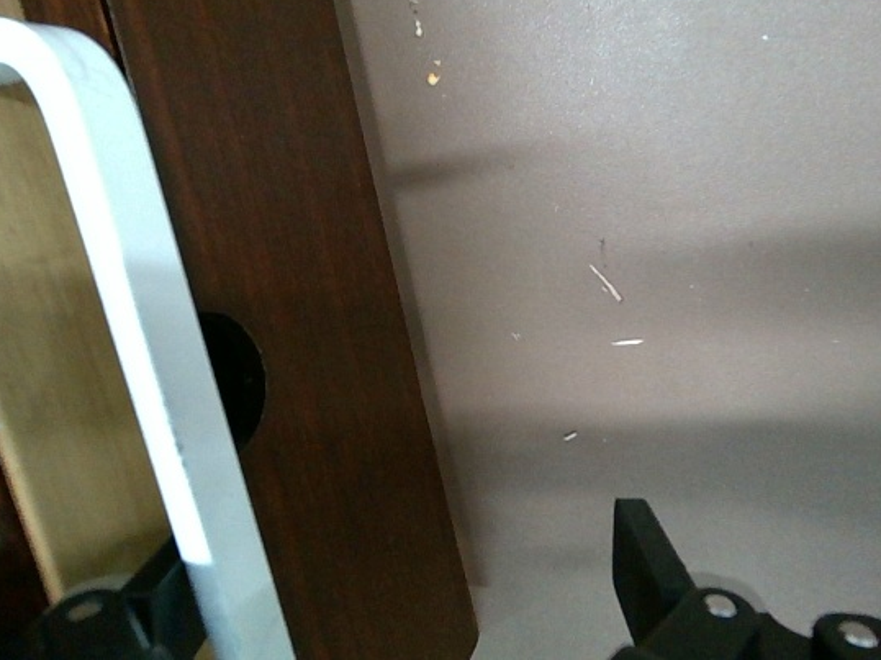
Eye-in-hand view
What depth would a depth sensor at the camera report for the handle bar? 4.3 inches
Which side of the fingers is the handle bar on, and how far over? left: 2.0 inches
Does the hand have to go higher or lower in its camera image to point at the handle bar? up
